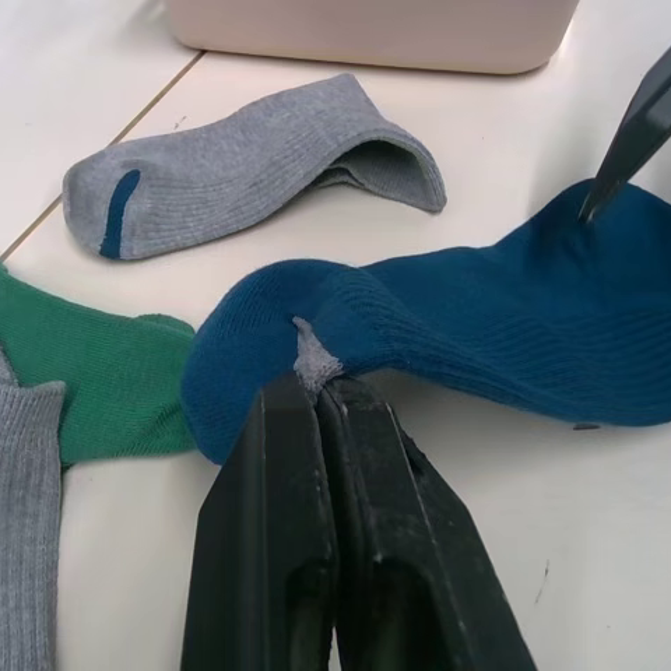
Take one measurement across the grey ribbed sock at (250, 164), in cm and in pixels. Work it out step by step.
Physical span ≈ 14.9 cm
Opposite edges: (63, 194), (415, 139)
Apparent span = √((415 − 63)² + (194 − 139)²) = 356 px
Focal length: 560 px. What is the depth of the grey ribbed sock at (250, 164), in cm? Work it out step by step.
Depth = focal length × physical span ÷ apparent span = 560 × 14.9 ÷ 356 = 23.4 cm
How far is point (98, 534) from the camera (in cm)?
15.9
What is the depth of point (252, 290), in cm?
12.6
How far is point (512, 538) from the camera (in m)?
0.142
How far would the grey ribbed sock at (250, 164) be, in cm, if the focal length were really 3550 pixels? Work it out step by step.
Depth = focal length × physical span ÷ apparent span = 3550 × 14.9 ÷ 356 = 148.6 cm
